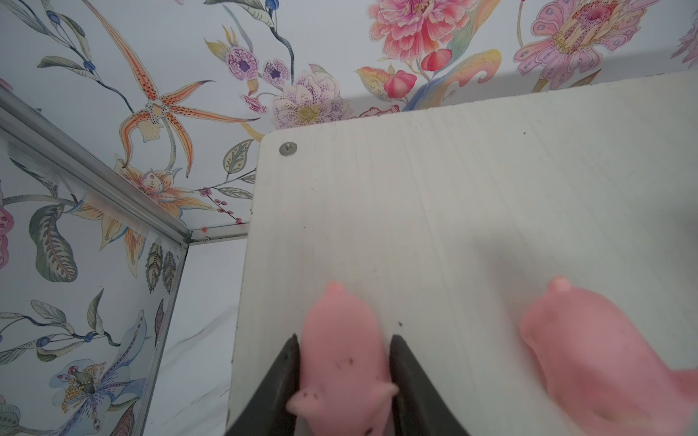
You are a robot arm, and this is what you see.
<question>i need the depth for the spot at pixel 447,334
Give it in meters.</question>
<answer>0.100 meters</answer>
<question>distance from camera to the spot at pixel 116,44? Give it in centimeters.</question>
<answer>26.6 centimeters</answer>
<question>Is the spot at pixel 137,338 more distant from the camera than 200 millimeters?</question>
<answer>Yep</answer>
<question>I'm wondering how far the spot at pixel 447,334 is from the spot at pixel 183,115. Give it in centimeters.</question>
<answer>40.1 centimeters</answer>
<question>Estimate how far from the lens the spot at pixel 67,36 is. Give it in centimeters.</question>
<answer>25.5 centimeters</answer>
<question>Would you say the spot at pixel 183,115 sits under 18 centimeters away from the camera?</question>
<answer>Nope</answer>
